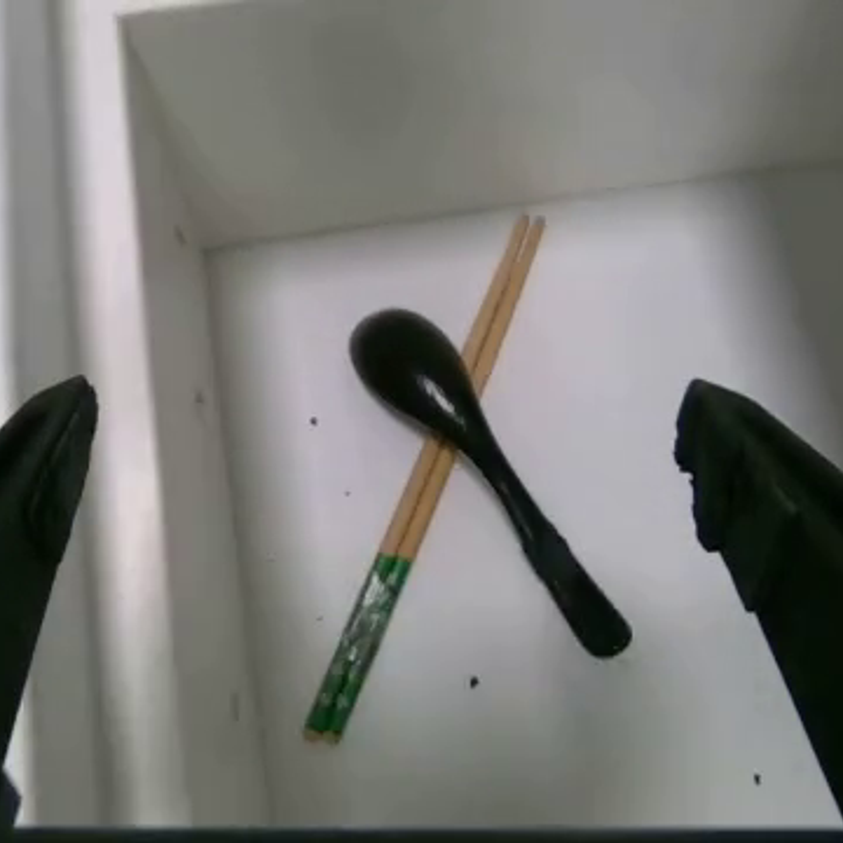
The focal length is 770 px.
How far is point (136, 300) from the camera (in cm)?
19.1
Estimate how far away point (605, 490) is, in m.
0.274
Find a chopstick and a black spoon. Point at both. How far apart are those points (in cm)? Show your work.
Chopstick: at (401, 542), depth ≈ 28.4 cm
Black spoon: at (406, 361), depth ≈ 28.2 cm
Gap across the image ≈ 6.7 cm
Depth gap = 28.4 − 28.2 = 0.2 cm
Straight-line distance = √(gap across the image² + depth gap²) = √(6.7² + 0.2²) = 6.7 cm
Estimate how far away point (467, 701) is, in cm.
26.7
